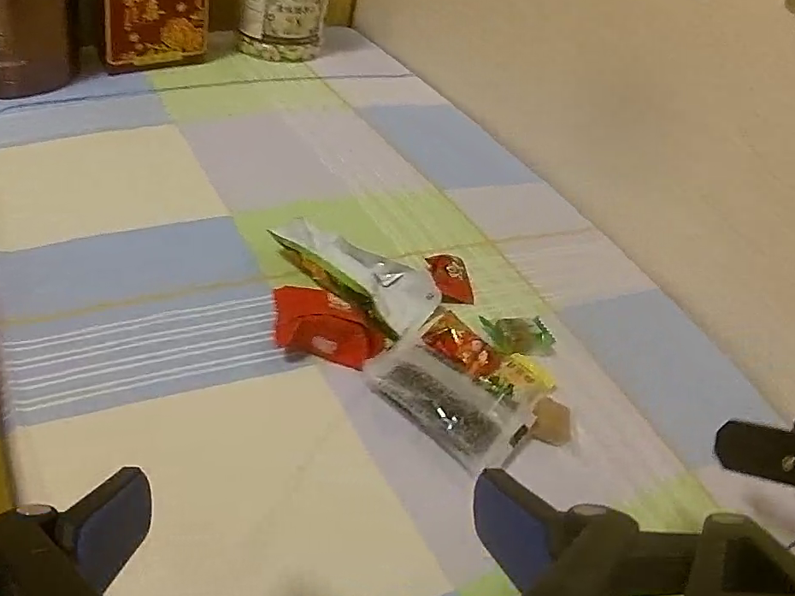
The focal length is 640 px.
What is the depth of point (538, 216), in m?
0.504
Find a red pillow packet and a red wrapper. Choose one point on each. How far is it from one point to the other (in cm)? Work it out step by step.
Red pillow packet: pixel (314, 320), depth ≈ 34.8 cm
Red wrapper: pixel (447, 270), depth ≈ 40.6 cm
Gap in the image plane ≈ 9.2 cm
Depth gap = 40.6 − 34.8 = 5.8 cm
Straight-line distance = √(gap in the image plane² + depth gap²) = √(9.2² + 5.8²) = 10.9 cm
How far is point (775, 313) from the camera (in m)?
0.367
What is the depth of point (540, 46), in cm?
51.5
